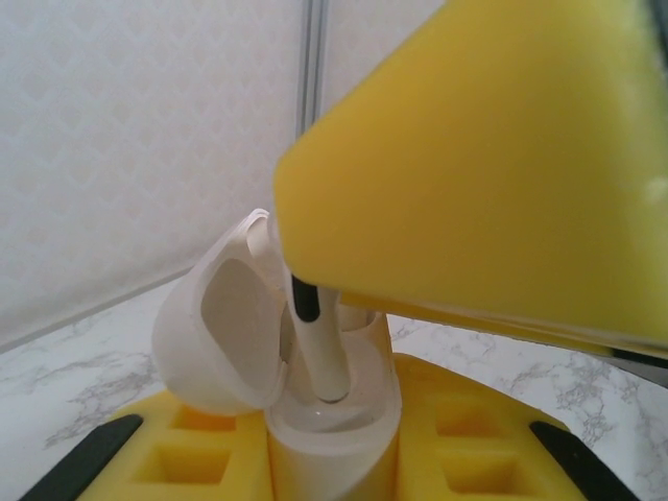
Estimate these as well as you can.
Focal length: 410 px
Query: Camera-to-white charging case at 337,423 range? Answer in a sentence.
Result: It's about 6.6 centimetres away.
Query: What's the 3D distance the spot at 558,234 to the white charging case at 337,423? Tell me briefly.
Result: roughly 4.9 centimetres
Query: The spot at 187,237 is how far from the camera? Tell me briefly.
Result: 70.8 centimetres.
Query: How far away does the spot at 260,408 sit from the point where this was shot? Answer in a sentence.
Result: It's roughly 6.9 centimetres from the lens.
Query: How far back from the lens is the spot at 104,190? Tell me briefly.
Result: Around 55.7 centimetres.
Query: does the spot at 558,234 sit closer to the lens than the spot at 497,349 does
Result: Yes.
